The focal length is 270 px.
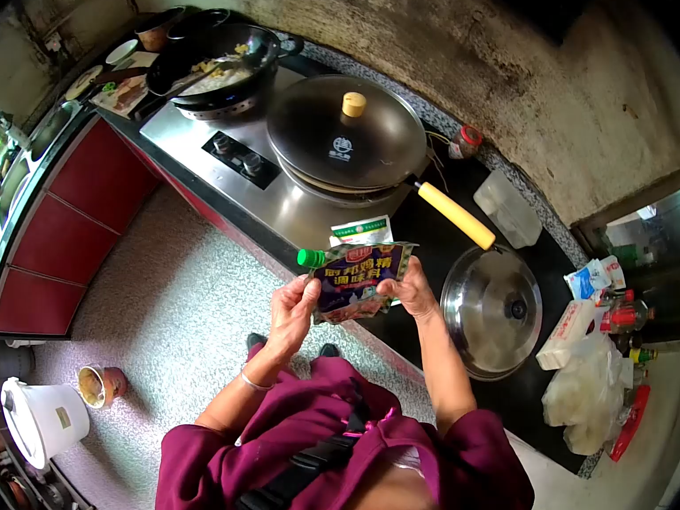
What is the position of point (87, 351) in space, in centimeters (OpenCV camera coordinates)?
(-159.3, 58.5, 106.4)

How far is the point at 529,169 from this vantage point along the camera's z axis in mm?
597

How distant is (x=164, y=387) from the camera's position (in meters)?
1.120

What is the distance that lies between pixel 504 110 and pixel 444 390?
0.648 m

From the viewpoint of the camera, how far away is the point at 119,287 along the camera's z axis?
1166 millimetres

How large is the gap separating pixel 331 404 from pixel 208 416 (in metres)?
0.196

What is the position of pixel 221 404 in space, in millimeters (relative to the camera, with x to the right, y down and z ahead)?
(-167, 212, 316)

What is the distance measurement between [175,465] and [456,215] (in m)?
0.525

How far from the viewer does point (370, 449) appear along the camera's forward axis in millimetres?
208

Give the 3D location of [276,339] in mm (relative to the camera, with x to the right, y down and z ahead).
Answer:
(-82, 109, 333)

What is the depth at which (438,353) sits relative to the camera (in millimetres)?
383

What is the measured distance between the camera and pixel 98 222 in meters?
1.005

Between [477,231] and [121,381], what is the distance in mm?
1685

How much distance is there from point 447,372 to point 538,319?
39.8 centimetres

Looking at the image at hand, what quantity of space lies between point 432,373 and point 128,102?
112.1 cm

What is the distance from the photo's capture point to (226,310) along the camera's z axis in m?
1.291

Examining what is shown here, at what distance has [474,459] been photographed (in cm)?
18.8

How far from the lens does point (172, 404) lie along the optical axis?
3.646ft
